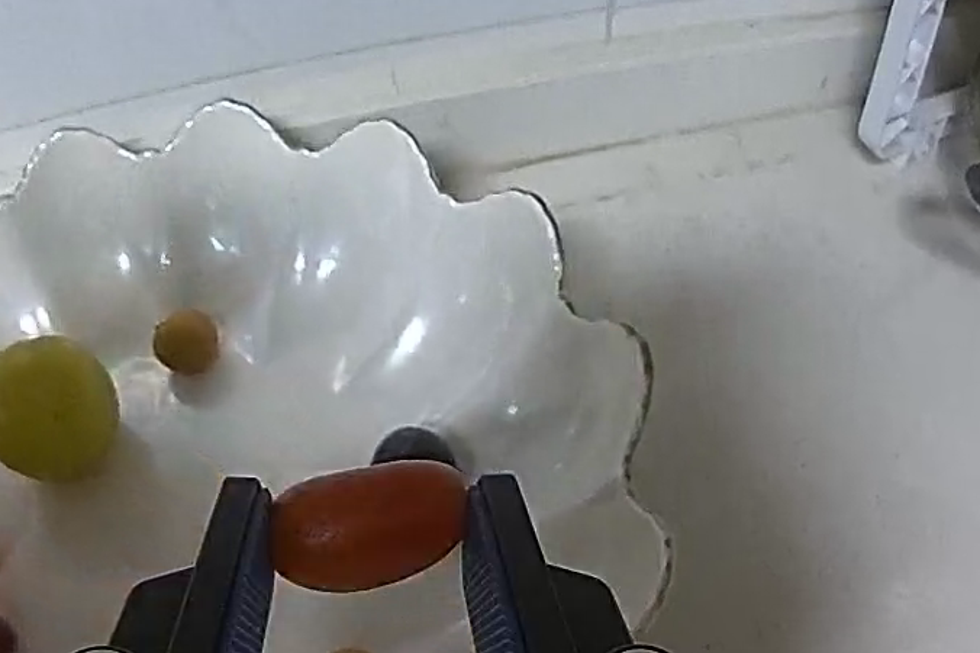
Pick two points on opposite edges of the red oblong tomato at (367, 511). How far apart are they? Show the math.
True span ≈ 1.7 cm
Endpoints: (358, 467), (382, 585)
Apparent span = √((382 − 358)² + (585 − 467)²) = 120 px
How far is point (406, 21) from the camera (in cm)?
34.7
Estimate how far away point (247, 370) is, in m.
0.314
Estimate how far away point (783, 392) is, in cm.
29.4
